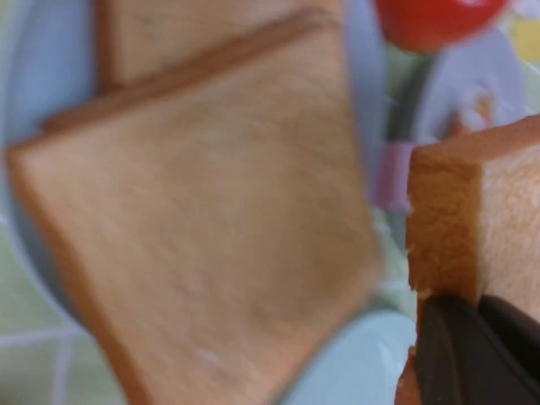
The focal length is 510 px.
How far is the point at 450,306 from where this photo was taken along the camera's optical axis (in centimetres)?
10.7

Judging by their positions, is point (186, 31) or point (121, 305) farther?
point (186, 31)

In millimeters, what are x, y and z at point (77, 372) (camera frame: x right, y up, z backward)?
(-67, -59, -177)

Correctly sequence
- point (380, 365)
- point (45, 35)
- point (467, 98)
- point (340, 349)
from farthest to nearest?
point (467, 98), point (380, 365), point (340, 349), point (45, 35)

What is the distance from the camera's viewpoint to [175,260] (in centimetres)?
13.7

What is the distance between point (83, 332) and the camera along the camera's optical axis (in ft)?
0.579

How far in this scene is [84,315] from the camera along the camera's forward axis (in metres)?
0.135

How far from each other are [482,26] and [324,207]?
0.124 meters

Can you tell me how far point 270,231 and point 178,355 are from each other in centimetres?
4.8

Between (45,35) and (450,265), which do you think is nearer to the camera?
(450,265)

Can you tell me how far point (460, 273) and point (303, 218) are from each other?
0.075 m

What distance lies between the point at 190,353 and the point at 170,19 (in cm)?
9.9

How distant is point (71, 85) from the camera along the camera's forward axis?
0.151 m

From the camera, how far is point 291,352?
0.178m

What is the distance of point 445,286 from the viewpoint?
11.1 cm

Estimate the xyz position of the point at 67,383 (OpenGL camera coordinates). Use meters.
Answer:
(-0.070, -0.063, -0.175)

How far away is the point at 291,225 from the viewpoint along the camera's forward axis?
0.173 metres

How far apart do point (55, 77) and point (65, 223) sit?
0.174 ft

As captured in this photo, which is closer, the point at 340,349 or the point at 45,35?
the point at 45,35

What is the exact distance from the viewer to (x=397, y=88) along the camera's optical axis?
304mm

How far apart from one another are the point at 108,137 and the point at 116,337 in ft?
0.166

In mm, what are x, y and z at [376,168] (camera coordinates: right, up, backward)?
(55, 18, -264)

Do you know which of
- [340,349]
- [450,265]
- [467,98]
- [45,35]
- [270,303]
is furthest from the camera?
[467,98]
